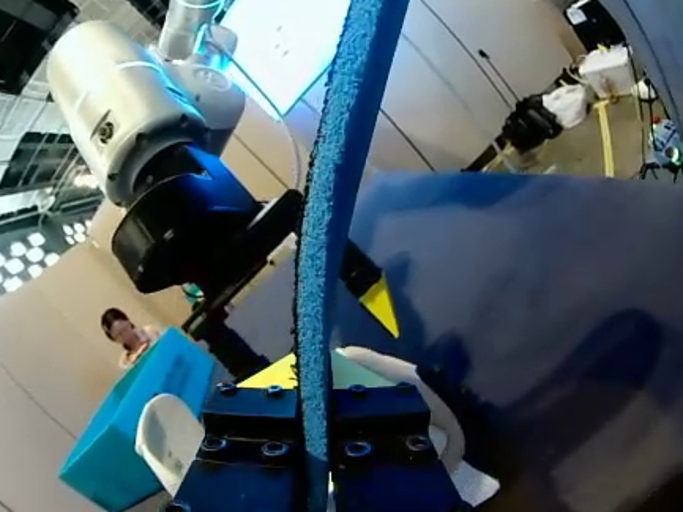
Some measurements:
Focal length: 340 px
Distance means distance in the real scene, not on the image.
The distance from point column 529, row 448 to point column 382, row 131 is 2.157 m.
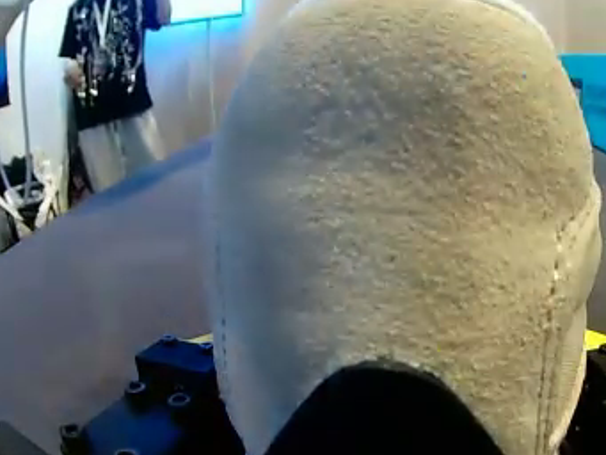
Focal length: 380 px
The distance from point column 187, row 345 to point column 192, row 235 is 0.188 m.
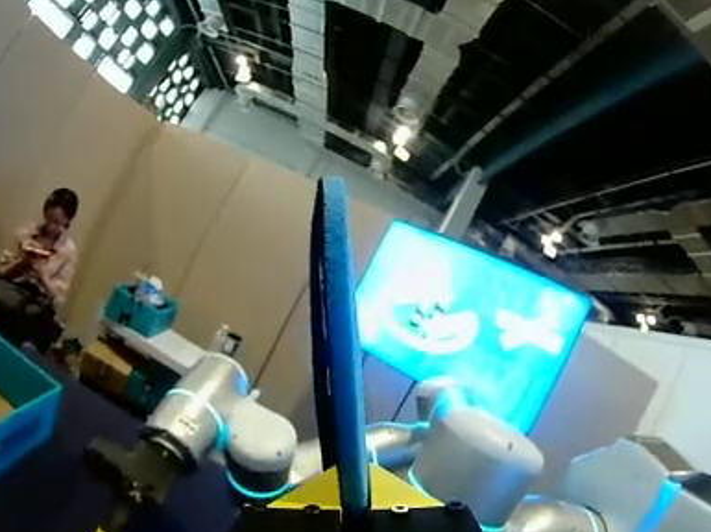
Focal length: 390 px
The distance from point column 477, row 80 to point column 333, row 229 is 5.833 m.
